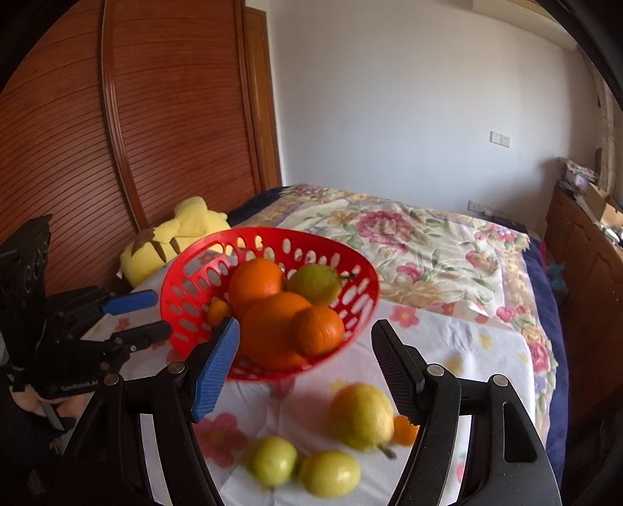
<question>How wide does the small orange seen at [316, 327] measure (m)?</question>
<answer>A gripper closing on the small orange seen at [316, 327] needs an opening of about 0.037m.</answer>
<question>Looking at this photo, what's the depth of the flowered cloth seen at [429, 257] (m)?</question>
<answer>In this image, the depth of the flowered cloth seen at [429, 257] is roughly 0.827m.</answer>
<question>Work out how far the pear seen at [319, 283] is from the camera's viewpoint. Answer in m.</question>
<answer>The distance between the lens and the pear seen at [319, 283] is 0.266m.</answer>
